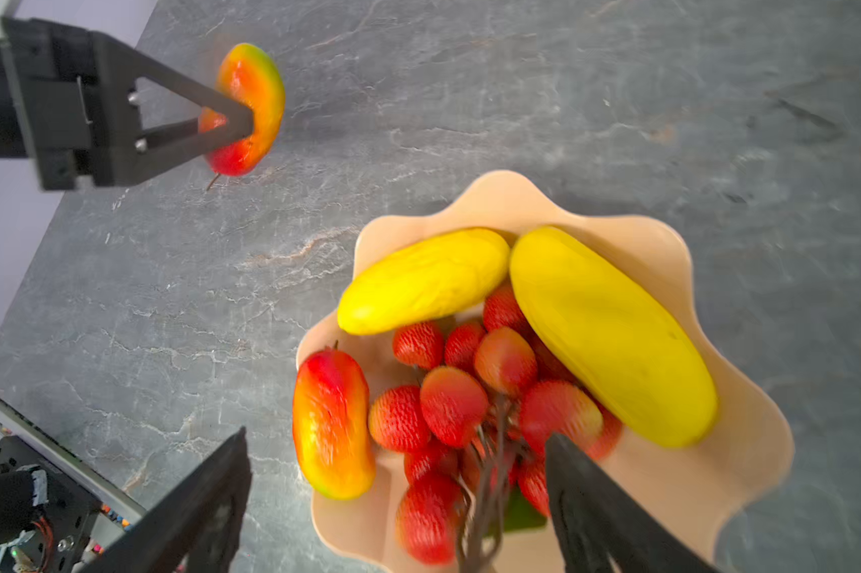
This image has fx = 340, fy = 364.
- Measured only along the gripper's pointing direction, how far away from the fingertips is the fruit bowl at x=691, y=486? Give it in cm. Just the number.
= 4
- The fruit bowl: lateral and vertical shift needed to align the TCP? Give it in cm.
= right by 15 and down by 8
